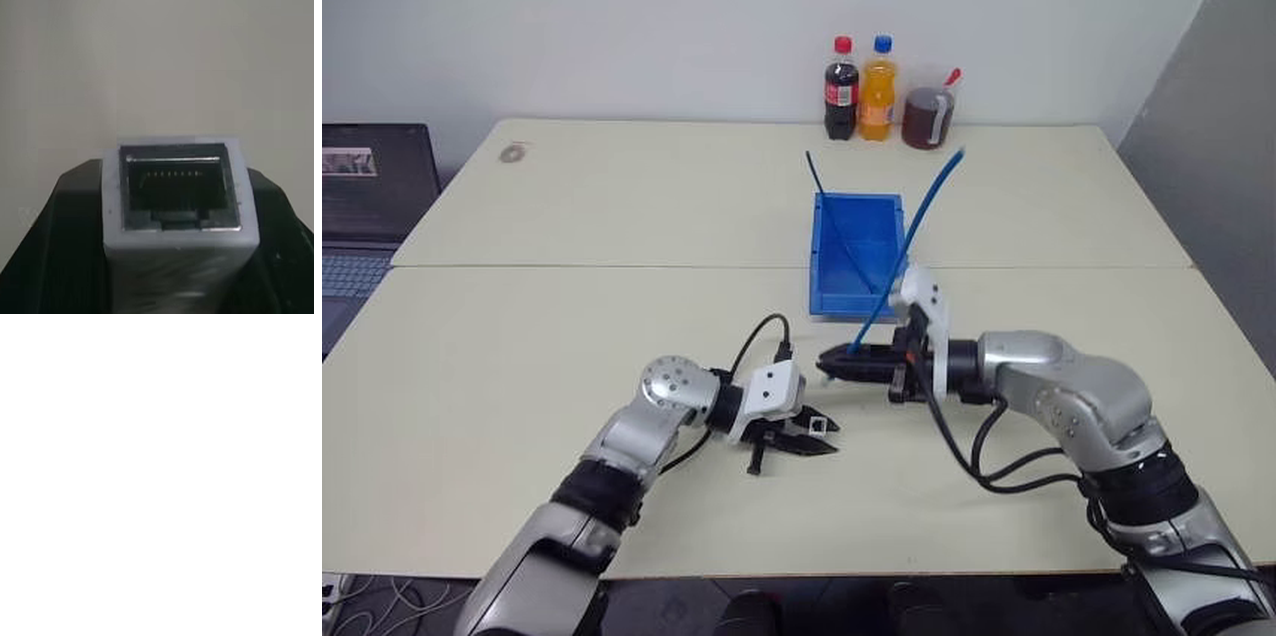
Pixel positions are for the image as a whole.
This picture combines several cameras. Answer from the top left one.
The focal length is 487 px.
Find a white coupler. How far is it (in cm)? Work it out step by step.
Position in the image: (179, 206)
Edge pixels: (104, 230), (257, 226)
Span in pixels = sqrt((257 - 104)^2 + (230 - 226)^2) = 153 px
Actual span ≈ 2.1 cm
Depth = focal length * actual span / span in pixels = 487 * 2.1 / 153 = 6.7 cm
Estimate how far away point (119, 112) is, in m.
0.115
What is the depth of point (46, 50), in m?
0.125
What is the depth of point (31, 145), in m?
0.110
